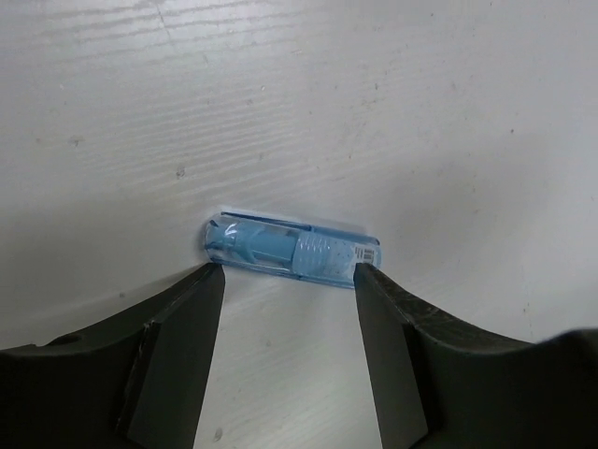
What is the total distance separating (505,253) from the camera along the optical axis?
24.4 cm

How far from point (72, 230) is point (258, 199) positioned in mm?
68

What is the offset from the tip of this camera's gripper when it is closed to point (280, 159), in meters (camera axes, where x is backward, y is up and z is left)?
(-0.004, 0.046, 0.003)

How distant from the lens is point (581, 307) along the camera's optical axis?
0.32 meters

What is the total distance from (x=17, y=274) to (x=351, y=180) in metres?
0.13

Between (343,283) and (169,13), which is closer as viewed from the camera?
(169,13)

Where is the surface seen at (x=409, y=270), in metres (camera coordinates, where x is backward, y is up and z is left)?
(-0.204, -0.023, -0.060)

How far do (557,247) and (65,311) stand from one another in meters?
0.31

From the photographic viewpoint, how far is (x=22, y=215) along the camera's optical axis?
0.12 meters

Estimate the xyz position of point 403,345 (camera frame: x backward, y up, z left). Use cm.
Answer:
(-7.9, -2.5, -2.2)

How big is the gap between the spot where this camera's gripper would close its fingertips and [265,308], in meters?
0.03

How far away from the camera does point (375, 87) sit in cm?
16.6

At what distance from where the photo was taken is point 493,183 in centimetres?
22.1

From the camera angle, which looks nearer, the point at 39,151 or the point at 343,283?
the point at 39,151

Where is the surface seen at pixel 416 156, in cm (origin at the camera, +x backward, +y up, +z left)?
(-18.7, 3.7, -5.9)

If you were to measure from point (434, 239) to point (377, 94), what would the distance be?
0.09 m

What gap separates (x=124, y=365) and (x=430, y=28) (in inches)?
7.34

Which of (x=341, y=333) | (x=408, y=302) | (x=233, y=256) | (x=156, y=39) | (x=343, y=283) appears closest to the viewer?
(x=408, y=302)

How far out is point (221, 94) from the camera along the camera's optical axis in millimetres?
136

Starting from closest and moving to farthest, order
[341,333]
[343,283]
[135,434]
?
[135,434], [343,283], [341,333]

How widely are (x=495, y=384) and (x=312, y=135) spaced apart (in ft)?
0.42

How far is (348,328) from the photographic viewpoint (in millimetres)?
193

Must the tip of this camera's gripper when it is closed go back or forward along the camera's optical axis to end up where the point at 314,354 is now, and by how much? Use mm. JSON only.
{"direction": "forward", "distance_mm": 37}

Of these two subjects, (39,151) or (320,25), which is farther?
(320,25)

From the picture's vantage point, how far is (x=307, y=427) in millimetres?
196

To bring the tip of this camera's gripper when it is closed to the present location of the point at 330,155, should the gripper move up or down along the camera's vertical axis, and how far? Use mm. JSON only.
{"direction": "up", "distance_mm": 49}

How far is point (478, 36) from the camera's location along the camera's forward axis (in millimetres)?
188
